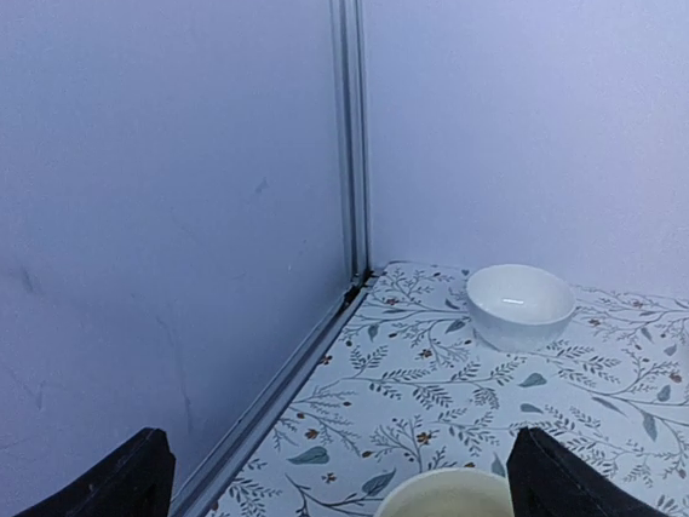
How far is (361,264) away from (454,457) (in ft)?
1.189

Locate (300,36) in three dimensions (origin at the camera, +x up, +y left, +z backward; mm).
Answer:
(247, 48, -414)

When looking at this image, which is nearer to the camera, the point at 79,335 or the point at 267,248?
the point at 79,335

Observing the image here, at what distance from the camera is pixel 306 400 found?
377 millimetres

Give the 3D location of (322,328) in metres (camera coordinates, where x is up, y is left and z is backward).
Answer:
(-0.088, 0.027, -0.511)

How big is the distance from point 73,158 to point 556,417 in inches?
16.98

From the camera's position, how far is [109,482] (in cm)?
6.7

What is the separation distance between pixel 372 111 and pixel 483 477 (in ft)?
1.516

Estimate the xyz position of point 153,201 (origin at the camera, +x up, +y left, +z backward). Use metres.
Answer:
(0.041, 0.139, -0.276)

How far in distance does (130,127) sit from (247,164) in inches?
5.48

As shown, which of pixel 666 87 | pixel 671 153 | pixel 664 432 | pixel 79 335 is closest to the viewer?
pixel 79 335

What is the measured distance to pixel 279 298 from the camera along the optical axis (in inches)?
17.97

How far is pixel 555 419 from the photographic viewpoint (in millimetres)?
325

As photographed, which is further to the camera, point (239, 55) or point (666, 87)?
point (666, 87)

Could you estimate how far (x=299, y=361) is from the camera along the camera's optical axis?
45.2cm

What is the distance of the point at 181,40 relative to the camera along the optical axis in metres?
0.266

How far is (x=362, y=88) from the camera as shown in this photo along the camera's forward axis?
517mm

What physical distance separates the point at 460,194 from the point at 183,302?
381mm

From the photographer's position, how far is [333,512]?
26.8 cm

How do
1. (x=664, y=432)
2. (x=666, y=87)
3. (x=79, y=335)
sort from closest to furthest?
1. (x=79, y=335)
2. (x=664, y=432)
3. (x=666, y=87)

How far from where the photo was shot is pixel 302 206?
479 mm

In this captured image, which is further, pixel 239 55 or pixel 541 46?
pixel 541 46

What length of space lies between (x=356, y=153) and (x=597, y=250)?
35.7cm
